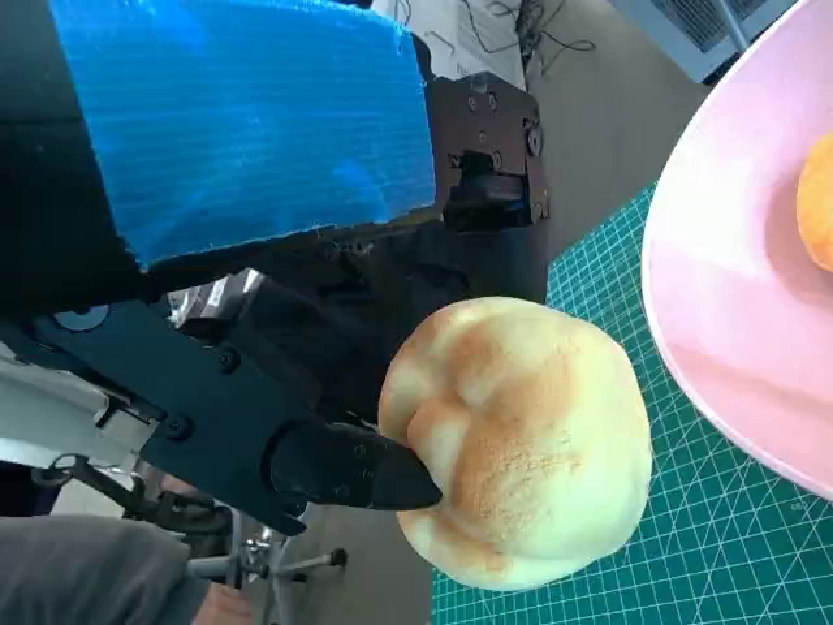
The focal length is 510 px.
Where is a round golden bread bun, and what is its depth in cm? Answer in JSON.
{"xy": [814, 202], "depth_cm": 19.6}
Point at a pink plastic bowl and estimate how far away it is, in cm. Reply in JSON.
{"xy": [738, 302], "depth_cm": 21.0}
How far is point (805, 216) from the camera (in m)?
0.198
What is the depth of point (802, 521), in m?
0.208
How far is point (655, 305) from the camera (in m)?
0.199
